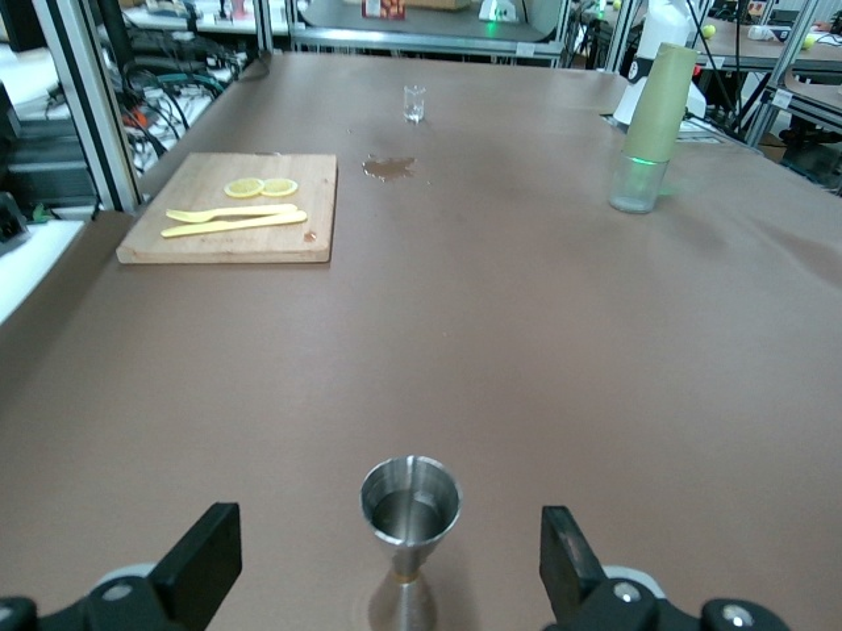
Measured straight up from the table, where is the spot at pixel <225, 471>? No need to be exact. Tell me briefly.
Its height is 0.00 m.
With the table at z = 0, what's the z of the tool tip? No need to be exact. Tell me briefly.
I'd estimate 0.17 m.
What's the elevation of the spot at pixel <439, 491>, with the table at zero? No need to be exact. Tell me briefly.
It's 0.10 m up.
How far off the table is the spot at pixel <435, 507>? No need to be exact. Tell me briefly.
Its height is 0.09 m.
